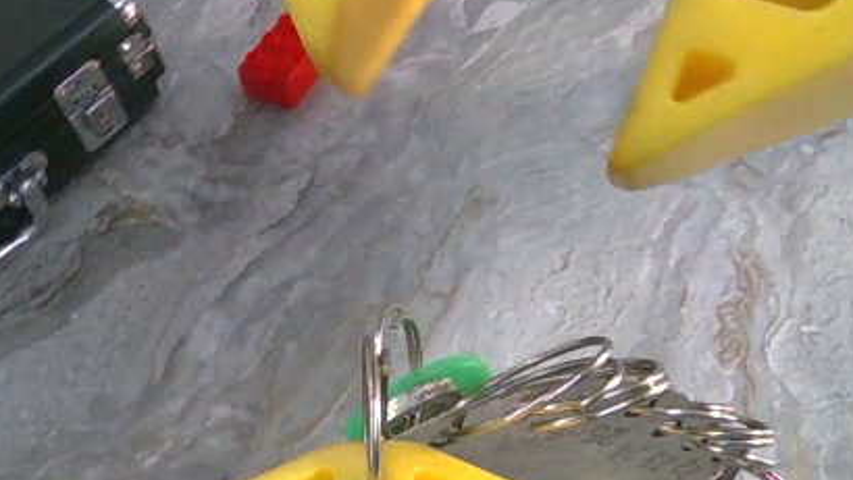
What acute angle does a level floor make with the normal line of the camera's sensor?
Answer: approximately 52°
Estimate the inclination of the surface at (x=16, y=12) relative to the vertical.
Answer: approximately 89°
